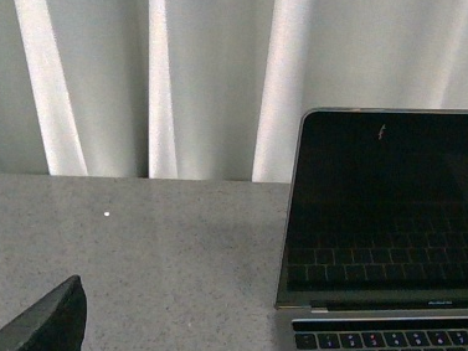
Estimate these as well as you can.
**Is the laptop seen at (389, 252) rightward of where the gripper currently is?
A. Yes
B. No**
A

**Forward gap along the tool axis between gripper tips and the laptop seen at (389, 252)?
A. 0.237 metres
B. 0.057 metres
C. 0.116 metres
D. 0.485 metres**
A

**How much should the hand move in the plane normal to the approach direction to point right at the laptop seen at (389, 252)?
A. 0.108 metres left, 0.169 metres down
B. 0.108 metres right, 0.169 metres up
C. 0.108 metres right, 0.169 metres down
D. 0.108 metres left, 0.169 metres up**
C

